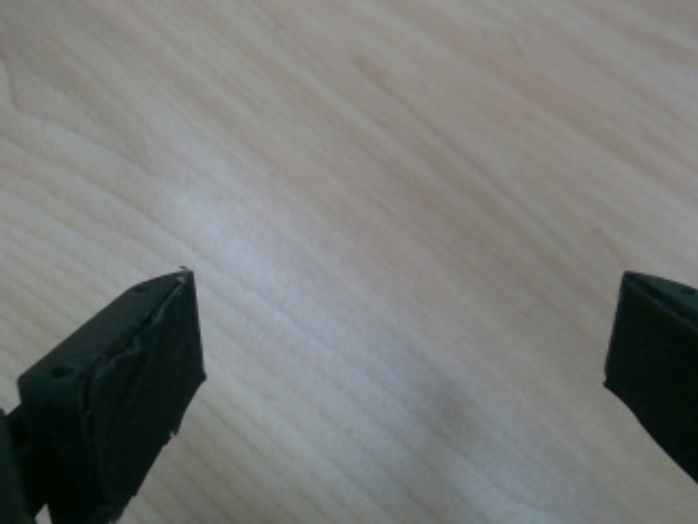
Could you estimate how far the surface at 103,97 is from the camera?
0.178 m
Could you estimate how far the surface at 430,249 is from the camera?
0.168 m
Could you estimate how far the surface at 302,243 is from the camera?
0.164 m
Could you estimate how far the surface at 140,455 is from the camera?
0.073 m
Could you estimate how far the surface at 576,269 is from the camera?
0.172 m
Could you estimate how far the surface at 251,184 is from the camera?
0.171 m
